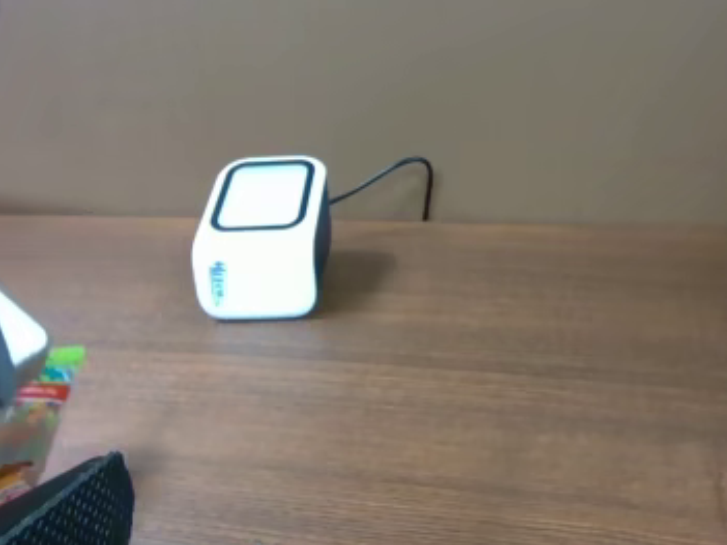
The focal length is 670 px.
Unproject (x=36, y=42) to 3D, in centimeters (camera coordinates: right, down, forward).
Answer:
(-30.7, -21.9, 67.2)

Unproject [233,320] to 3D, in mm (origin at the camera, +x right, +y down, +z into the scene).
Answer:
(-94, 35, 517)

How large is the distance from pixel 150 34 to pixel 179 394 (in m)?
0.361

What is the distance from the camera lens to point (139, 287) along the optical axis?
22.82 inches

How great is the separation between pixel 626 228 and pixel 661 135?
8.8cm

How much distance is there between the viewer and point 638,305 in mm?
466

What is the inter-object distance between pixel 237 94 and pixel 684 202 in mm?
421

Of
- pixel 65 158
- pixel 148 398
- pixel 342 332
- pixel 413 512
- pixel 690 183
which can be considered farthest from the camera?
pixel 65 158

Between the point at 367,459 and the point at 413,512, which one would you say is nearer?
the point at 413,512

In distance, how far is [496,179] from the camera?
23.92 inches

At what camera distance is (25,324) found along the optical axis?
26.0 cm

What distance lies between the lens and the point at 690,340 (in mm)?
420

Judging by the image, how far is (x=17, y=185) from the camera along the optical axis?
76.2cm

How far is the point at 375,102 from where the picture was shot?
1.984 ft

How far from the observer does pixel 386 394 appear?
415 mm

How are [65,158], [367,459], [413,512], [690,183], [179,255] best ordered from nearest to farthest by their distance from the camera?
[413,512] < [367,459] < [690,183] < [179,255] < [65,158]

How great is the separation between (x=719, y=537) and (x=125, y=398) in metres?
0.348

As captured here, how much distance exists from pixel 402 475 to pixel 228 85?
0.423 meters

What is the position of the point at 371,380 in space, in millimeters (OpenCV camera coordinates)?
(7, 68, 430)

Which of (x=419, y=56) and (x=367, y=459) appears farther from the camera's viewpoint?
(x=419, y=56)

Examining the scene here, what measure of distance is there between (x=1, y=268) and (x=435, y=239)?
1.273ft

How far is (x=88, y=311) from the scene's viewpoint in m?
0.552

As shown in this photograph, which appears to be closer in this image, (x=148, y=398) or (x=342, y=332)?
(x=148, y=398)
